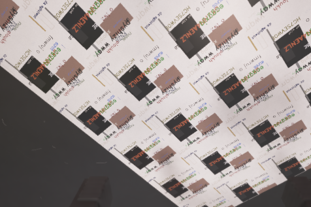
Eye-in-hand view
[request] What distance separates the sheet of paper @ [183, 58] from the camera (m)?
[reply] 0.164m
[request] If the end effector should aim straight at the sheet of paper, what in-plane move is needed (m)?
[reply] 0.006m left / 0.047m up
